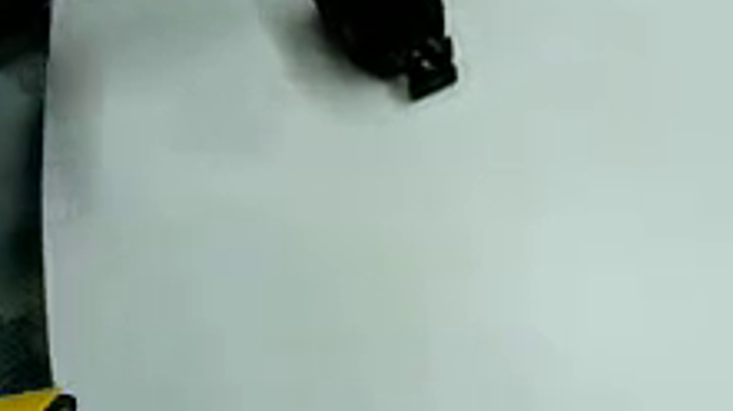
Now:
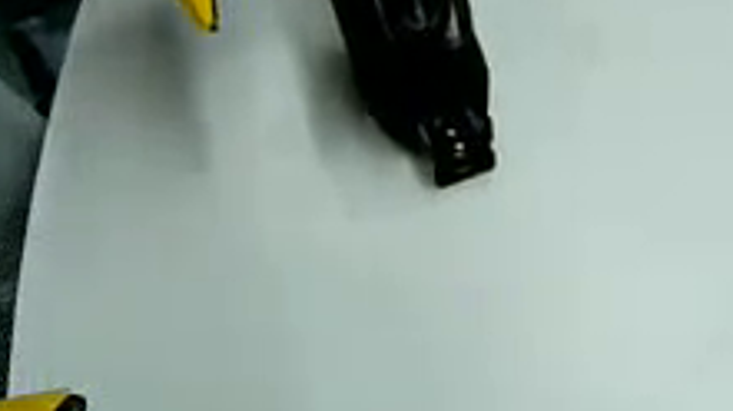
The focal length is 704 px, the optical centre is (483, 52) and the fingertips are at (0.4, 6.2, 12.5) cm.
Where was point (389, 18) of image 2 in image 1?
out of view
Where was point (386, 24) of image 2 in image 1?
out of view
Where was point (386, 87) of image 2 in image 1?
[356, 24]
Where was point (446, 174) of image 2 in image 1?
[417, 86]
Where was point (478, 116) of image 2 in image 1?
[439, 41]
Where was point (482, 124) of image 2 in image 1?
[443, 46]
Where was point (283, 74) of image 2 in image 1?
[260, 41]
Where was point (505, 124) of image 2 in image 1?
[462, 47]
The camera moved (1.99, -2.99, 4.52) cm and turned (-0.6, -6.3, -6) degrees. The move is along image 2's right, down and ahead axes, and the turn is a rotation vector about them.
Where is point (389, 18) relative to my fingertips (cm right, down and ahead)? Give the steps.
Same point in image 1: out of view, so can't triangulate
Estimated depth ~ 26.0 cm
Right of the camera = (x - centre x) * depth / focal length = (389 - 483) * 26.0 / 704 = -3.5 cm
Down from the camera = (y - centre y) * depth / focal length = (18 - 52) * 26.0 / 704 = -1.3 cm
From the fingertips = (right, down, depth) - fingertips = (-3.5, -1.3, 26.0) - (0.4, 6.2, 12.5) = (-3.9, -7.5, 13.5) cm
Between the fingers? no
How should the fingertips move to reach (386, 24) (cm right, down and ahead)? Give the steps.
Same point in image 1: out of view, so can't triangulate
Estimated depth ~ 26.1 cm
Right of the camera = (x - centre x) * depth / focal length = (386 - 483) * 26.1 / 704 = -3.6 cm
Down from the camera = (y - centre y) * depth / focal length = (24 - 52) * 26.1 / 704 = -1.0 cm
From the fingertips = (right, down, depth) - fingertips = (-3.6, -1.0, 26.1) - (0.4, 6.2, 12.5) = (-4.0, -7.2, 13.6) cm
Between the fingers? no
